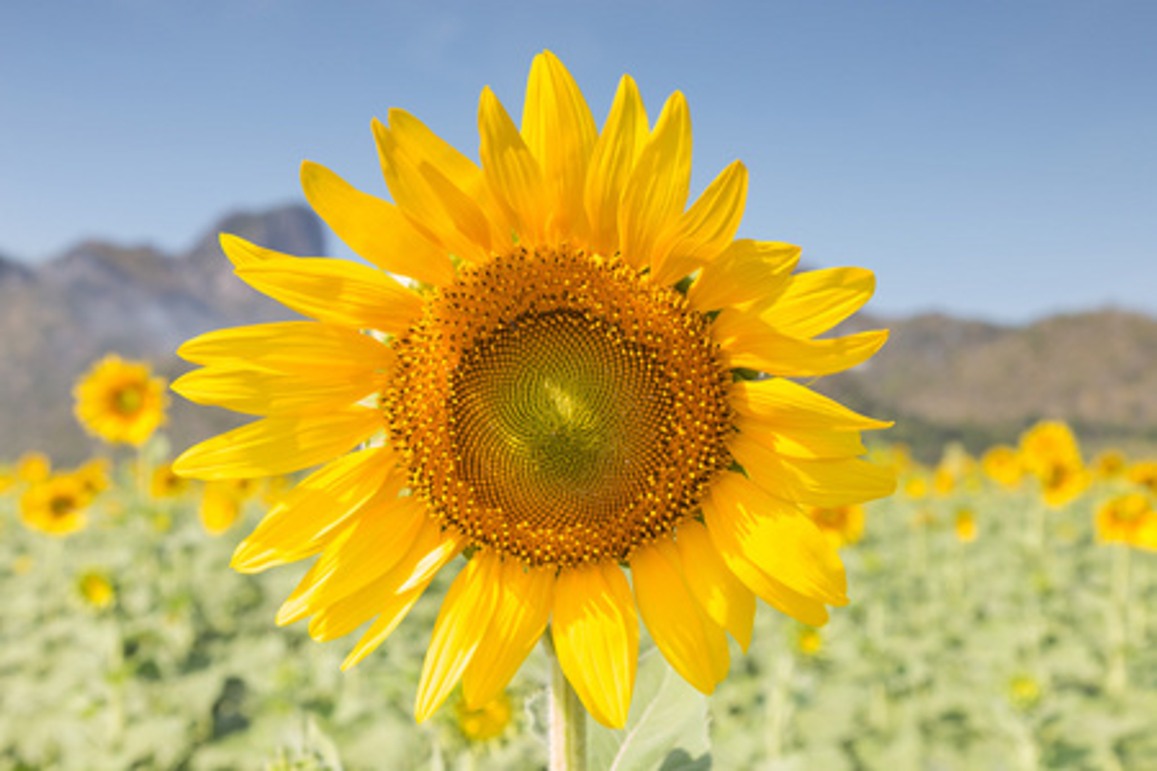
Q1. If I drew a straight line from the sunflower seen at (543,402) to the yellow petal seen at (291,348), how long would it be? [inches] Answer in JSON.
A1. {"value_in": 3.1}

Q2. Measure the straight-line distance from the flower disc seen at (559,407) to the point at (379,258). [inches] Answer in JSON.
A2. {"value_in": 2.8}

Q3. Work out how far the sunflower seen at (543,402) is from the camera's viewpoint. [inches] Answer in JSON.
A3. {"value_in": 13.4}

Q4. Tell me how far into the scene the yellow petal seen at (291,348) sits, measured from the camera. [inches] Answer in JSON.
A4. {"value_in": 12.4}

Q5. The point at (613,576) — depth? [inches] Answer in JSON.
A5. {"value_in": 12.9}

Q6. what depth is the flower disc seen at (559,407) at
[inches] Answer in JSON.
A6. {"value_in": 13.4}

